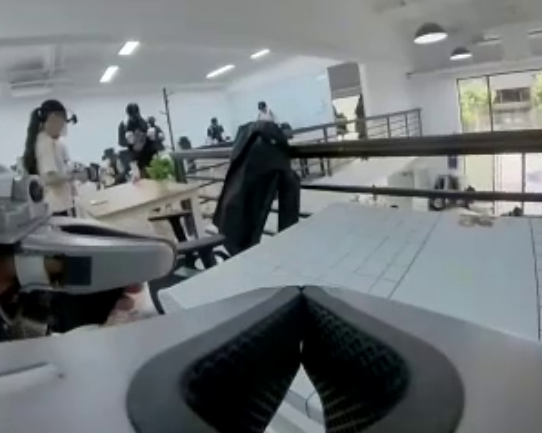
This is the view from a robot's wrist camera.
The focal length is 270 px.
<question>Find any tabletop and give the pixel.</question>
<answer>(537, 261)</answer>
